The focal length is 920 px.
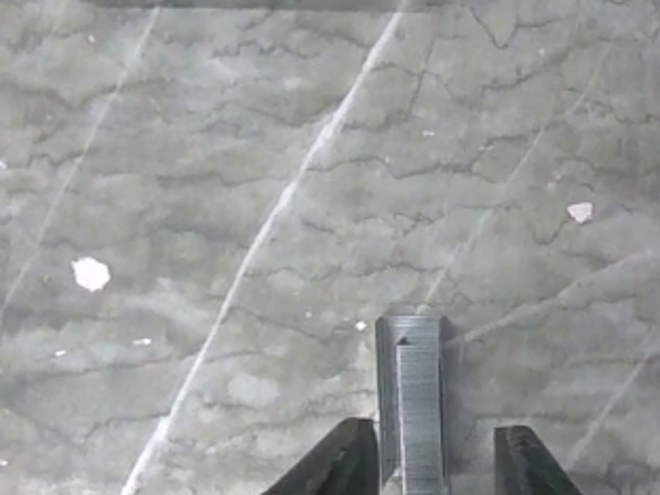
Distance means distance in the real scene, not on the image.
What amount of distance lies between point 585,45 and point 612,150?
0.020 m

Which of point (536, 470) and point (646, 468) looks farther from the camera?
point (646, 468)

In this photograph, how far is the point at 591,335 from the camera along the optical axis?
0.562 ft

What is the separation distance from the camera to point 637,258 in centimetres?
16.9

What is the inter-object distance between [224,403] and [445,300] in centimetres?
5.0

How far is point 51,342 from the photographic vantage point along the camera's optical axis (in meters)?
0.195

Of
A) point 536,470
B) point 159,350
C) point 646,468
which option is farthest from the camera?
point 159,350

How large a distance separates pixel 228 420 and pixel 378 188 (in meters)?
0.056

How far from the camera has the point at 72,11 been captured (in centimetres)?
19.1

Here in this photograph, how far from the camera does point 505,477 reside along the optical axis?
0.119 m

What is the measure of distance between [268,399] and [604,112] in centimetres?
8.6

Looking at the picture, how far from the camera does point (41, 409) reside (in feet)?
0.645

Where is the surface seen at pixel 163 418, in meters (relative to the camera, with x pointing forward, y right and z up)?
(0.191, -0.033, -0.035)

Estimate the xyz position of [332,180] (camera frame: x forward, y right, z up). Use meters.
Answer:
(0.181, 0.001, 0.013)

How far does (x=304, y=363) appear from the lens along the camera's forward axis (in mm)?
184

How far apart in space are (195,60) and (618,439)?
11.0 centimetres

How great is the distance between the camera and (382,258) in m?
0.180

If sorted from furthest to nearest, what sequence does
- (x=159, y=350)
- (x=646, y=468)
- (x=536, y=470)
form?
(x=159, y=350) > (x=646, y=468) > (x=536, y=470)

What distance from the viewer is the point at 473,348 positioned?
0.176 meters

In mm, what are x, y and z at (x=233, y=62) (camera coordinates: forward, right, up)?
(184, -18, 35)

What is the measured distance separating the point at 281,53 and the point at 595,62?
0.196 ft

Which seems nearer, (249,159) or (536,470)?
(536,470)
